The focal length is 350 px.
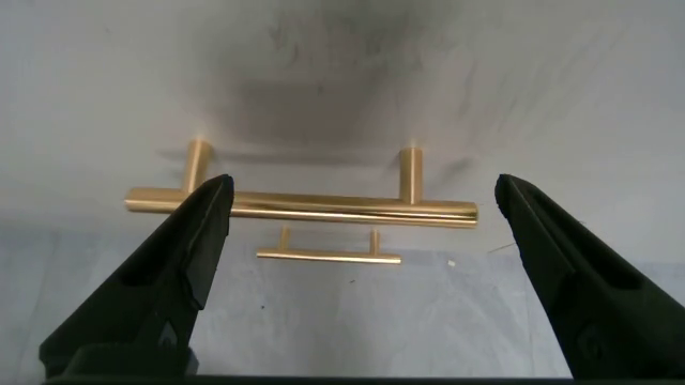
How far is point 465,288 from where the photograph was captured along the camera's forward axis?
0.547 metres

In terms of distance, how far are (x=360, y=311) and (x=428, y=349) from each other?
4.49 inches

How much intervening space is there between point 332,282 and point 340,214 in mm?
414

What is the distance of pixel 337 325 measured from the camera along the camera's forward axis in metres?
0.533

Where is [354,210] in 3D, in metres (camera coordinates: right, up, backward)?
(0.006, -0.008, -0.160)

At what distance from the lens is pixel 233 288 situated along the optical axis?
0.552m

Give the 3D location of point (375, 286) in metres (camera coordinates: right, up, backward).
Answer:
(0.052, -0.145, -0.549)

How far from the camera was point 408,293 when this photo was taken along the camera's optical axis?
545 mm

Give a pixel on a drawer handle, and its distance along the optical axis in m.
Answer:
(302,205), 0.159 m

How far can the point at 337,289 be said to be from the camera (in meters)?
0.549

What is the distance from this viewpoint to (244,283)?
55.3 centimetres

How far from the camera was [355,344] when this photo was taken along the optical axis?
1.722ft

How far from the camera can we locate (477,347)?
52.2cm

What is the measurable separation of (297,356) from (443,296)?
24.0 cm

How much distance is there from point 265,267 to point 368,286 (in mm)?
165
